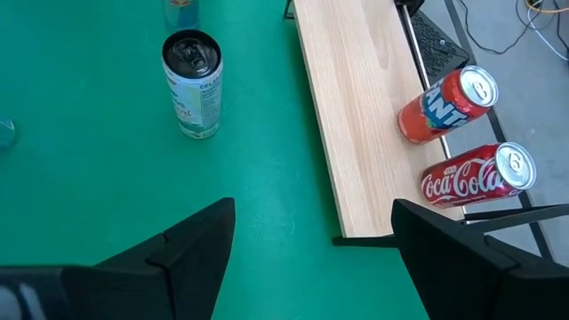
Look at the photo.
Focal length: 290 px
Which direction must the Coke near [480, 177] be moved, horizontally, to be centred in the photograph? Left
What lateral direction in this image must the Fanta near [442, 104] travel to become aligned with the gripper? Left
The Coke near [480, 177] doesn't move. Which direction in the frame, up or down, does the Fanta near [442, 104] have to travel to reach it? Down
